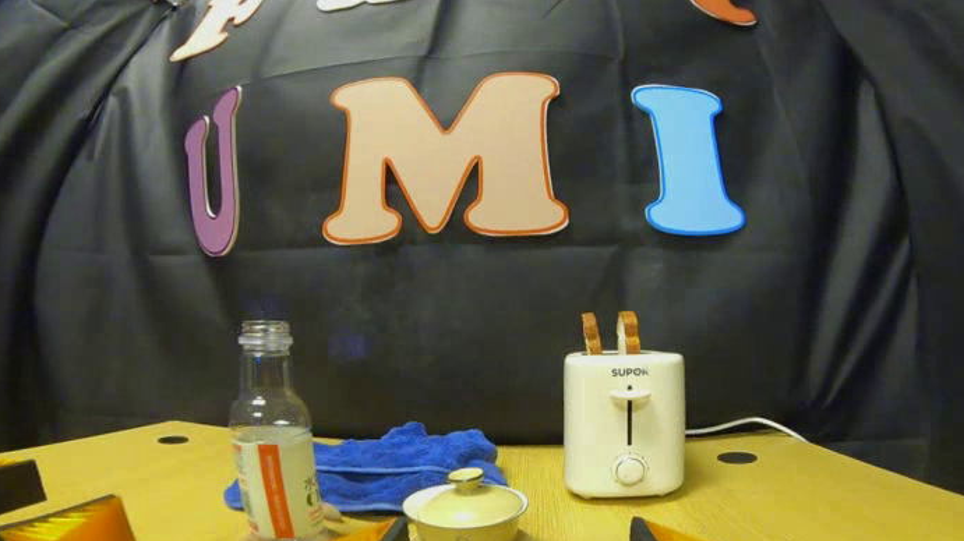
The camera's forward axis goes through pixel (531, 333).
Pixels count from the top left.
Query: x, y, z in cm of the bottle relative to the camera (x right, y up, z backward)?
Result: -18.3, -7.0, -26.9
Query: Camera-frame coordinates of the white toaster (x right, y up, z backward), in cm?
Result: 9.1, -6.0, -42.7
